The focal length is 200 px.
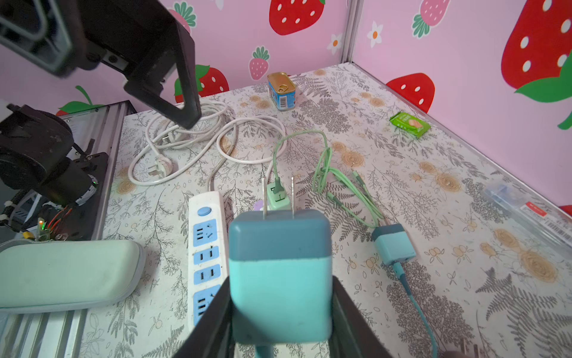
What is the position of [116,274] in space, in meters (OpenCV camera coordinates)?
(-0.208, 0.118, 0.252)

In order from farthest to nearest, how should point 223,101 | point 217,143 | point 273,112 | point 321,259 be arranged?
point 223,101 → point 273,112 → point 217,143 → point 321,259

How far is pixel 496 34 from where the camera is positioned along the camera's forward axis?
0.369m

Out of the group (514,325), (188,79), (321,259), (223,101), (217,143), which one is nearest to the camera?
(321,259)

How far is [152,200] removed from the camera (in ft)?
1.215

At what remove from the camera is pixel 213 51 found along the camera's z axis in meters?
0.579

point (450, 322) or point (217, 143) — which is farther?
point (217, 143)

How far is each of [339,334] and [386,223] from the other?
0.287 m

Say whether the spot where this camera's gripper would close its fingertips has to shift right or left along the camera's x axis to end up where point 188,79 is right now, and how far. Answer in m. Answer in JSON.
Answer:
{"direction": "left", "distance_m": 0.066}

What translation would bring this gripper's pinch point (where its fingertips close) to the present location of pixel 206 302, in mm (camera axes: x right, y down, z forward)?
(-90, 94, 146)

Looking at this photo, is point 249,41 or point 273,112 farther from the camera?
point 249,41

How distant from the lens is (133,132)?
498 mm

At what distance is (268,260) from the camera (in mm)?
76

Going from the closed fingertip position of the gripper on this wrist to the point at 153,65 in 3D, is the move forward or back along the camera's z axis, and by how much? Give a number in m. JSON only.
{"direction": "forward", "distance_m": 0.064}

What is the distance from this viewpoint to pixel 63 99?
1.739 ft

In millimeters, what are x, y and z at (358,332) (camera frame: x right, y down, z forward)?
(24, 46, 62)

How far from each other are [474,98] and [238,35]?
1.963 feet

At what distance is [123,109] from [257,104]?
0.381m

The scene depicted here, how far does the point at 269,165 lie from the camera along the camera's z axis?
40.5 centimetres

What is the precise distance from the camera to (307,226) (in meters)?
0.078

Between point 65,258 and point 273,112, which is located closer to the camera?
point 65,258

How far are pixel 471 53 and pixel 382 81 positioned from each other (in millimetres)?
236

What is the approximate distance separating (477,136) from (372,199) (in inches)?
11.89

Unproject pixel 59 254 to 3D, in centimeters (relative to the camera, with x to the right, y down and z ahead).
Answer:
(-29.3, 9.8, 26.3)

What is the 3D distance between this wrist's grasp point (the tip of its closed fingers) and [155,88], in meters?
0.177

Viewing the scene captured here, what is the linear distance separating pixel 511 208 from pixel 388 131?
237 mm

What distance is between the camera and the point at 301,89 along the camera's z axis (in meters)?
0.591
